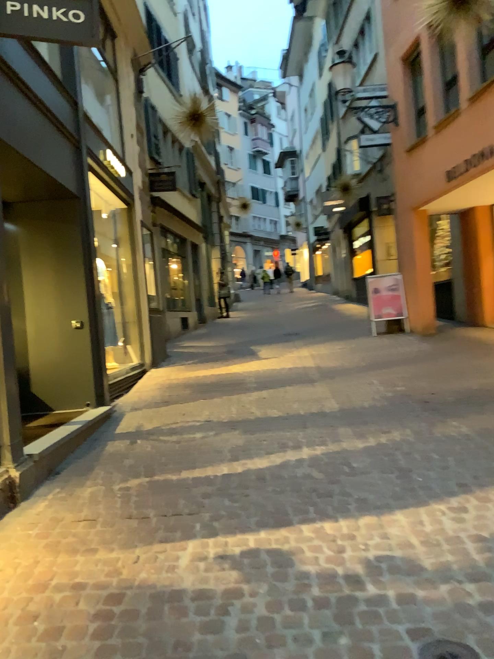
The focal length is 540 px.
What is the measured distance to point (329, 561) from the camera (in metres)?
2.48

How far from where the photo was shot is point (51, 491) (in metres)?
3.57

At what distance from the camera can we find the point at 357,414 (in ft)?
16.4

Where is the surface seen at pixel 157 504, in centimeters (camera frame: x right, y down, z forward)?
(-53, 109, 326)

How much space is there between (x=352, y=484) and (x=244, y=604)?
136cm

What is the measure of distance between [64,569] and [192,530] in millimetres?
662

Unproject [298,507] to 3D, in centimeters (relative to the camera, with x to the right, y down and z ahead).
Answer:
(30, 105, 310)

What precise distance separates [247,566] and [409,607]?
0.74m

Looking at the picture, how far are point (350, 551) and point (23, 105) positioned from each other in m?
3.94

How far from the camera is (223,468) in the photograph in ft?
12.6

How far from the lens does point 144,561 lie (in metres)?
2.59

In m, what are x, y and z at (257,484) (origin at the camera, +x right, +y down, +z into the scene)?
(0.07, 1.04, 3.50)

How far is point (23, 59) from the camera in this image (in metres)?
4.30

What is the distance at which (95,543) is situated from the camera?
281cm

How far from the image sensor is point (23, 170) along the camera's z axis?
4.64m

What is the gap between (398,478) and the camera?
11.1ft

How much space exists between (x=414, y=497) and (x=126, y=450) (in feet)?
7.58
